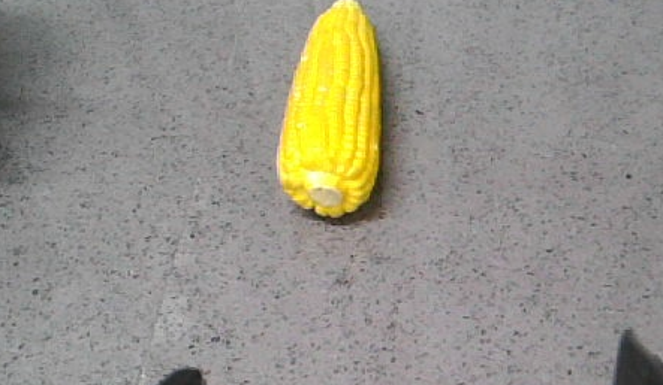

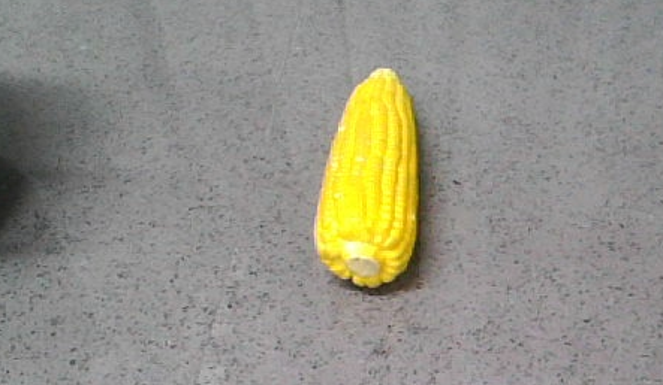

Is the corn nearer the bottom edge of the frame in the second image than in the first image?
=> Yes
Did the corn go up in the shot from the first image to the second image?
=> No
